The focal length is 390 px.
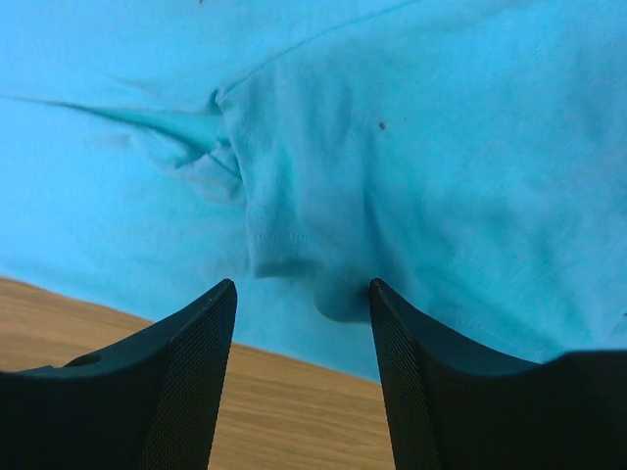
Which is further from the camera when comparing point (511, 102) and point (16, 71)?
point (16, 71)

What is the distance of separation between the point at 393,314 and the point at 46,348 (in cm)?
25.2

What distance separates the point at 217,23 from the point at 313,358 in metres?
0.16

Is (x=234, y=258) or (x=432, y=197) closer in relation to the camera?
(x=432, y=197)

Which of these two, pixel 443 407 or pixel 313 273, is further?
pixel 313 273

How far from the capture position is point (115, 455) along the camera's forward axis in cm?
6.6

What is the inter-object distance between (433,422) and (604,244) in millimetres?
117

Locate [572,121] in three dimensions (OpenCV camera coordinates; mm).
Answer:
(87, -39, 129)

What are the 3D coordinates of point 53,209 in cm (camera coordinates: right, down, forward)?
(-14.2, -1.5, 20.6)

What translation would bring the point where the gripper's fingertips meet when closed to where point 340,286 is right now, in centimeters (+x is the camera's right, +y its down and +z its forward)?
(1.7, 0.2, 1.9)

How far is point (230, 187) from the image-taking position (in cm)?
16.8

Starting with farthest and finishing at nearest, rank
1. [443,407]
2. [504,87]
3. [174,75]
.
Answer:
1. [174,75]
2. [504,87]
3. [443,407]

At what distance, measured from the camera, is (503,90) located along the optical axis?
0.13 metres

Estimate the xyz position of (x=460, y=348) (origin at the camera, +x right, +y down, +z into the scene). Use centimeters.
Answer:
(3.1, 2.4, 8.1)

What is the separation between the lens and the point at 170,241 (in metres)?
0.19

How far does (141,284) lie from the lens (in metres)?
0.21

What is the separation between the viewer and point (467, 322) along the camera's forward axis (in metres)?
0.16

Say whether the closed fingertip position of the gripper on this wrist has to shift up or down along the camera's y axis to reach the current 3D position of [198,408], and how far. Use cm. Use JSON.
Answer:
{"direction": "down", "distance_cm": 2.6}

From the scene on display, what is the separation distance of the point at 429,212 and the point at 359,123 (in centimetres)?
4.4

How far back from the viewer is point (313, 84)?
0.469ft

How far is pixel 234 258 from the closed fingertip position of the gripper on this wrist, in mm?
50

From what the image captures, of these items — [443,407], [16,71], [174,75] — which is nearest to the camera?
[443,407]

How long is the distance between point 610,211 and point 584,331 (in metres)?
0.05

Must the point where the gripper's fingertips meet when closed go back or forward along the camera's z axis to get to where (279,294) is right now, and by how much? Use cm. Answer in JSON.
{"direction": "forward", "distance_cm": 3.6}

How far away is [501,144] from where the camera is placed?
137 millimetres

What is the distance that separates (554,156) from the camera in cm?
13.4

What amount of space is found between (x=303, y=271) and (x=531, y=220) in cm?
9.4
